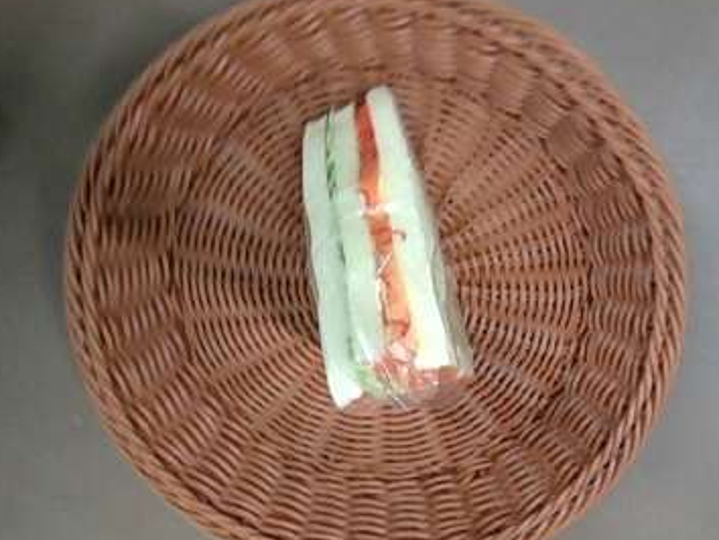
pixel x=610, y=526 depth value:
43.7 centimetres
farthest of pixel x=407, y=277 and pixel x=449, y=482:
pixel x=449, y=482
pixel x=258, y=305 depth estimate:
41.9 centimetres
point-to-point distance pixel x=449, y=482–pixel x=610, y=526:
10.0 centimetres
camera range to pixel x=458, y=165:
39.0 centimetres
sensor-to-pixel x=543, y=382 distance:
41.3 centimetres
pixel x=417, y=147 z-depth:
39.2 centimetres
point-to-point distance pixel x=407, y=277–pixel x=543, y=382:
14.0 centimetres
